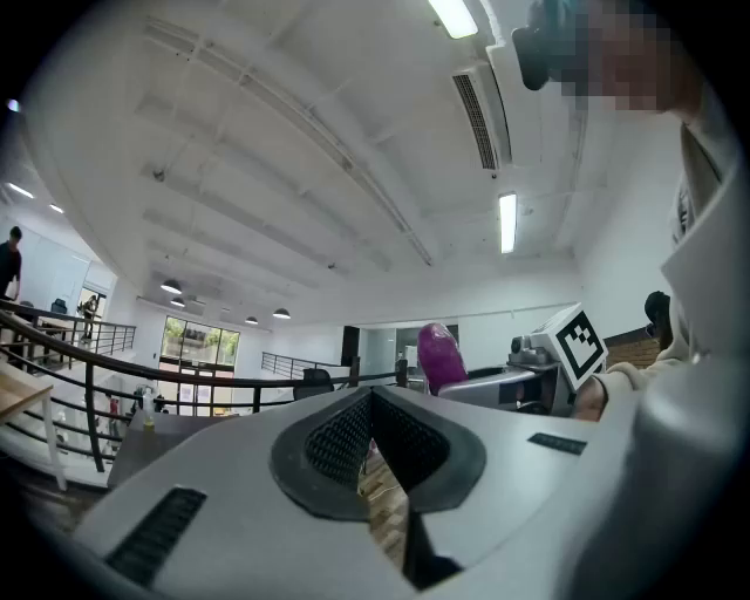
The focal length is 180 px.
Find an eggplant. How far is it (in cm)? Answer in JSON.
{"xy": [441, 356], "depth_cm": 18.5}
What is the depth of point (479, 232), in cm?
297.9
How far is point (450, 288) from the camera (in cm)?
367.7
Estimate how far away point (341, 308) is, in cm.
555.5
